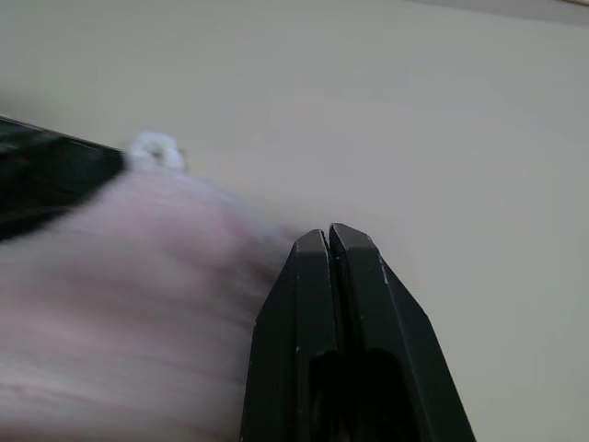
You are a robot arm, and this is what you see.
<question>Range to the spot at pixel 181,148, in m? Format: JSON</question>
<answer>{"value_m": 0.124}</answer>
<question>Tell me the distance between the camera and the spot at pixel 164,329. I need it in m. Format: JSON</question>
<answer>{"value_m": 0.081}</answer>
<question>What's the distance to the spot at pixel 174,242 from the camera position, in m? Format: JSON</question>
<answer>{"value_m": 0.095}</answer>
